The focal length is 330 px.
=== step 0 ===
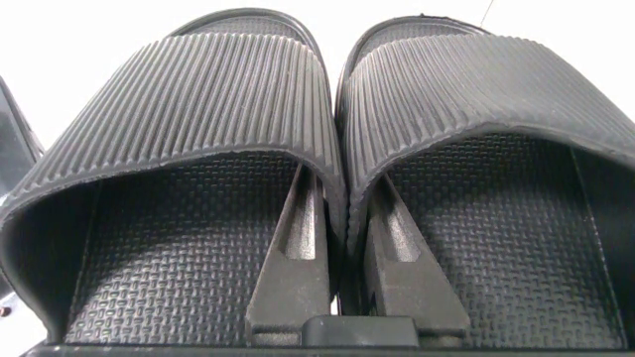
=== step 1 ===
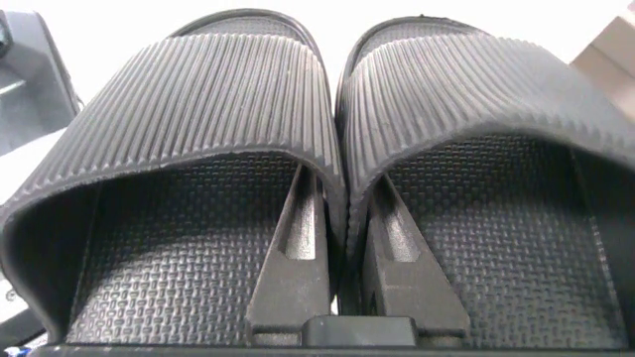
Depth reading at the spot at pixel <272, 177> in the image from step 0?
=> Approximately 11.3 cm
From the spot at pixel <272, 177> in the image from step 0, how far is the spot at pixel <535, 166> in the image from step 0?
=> Approximately 9.2 cm
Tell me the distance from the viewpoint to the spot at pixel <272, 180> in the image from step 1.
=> Approximately 11.7 cm
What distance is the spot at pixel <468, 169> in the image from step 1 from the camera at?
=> Approximately 12.6 cm
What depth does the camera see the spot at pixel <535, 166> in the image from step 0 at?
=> Approximately 11.3 cm
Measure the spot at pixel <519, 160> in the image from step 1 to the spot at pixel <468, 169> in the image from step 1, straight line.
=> Approximately 1.8 cm
